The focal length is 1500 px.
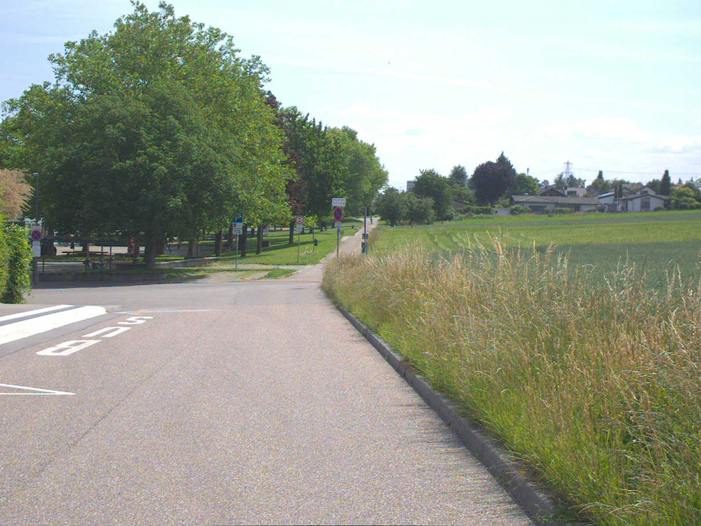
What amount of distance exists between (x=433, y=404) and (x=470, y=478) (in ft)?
15.4

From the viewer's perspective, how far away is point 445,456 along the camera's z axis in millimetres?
10882

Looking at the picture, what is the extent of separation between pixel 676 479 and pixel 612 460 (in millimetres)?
1381

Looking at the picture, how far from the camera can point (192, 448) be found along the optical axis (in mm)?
11262

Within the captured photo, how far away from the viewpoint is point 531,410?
9.88 m

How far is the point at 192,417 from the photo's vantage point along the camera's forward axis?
43.6 feet

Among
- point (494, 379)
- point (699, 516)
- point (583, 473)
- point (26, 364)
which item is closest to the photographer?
point (699, 516)

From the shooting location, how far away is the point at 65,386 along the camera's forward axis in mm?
16236

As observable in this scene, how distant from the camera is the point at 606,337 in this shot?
9.64 metres

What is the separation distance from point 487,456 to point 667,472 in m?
4.33

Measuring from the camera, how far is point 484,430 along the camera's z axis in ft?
37.5

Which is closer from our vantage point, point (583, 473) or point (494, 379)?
point (583, 473)

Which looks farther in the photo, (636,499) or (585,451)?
(585,451)

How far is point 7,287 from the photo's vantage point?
130 ft

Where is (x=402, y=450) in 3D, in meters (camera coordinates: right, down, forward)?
(0.38, 1.39, 11.16)

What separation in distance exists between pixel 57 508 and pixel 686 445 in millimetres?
3949

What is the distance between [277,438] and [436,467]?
1.97 m

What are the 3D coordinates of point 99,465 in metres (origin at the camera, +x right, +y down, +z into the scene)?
(-1.72, 1.38, 10.25)

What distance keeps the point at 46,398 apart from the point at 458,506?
712 cm

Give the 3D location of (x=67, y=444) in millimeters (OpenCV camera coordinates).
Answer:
(-2152, 1373, 11381)

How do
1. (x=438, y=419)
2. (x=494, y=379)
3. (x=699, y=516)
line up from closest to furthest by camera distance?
1. (x=699, y=516)
2. (x=494, y=379)
3. (x=438, y=419)

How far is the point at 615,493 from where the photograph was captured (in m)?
6.84

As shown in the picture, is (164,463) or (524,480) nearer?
(524,480)
